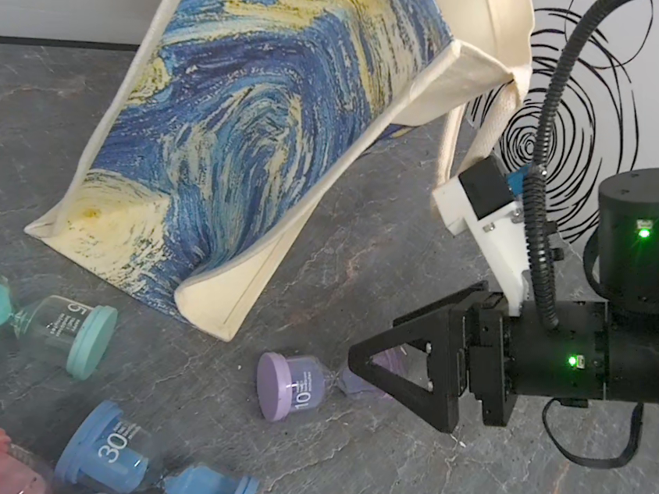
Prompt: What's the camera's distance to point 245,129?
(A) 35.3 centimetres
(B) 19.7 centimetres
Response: (A)

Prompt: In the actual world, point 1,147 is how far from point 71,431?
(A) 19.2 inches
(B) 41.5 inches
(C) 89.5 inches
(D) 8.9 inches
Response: (D)

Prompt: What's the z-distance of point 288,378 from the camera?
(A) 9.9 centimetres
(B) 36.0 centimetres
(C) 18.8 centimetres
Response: (B)

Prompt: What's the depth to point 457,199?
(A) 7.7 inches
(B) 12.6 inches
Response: (B)

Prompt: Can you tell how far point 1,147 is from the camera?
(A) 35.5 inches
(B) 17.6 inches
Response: (B)

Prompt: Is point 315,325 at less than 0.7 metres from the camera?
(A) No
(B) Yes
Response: (B)

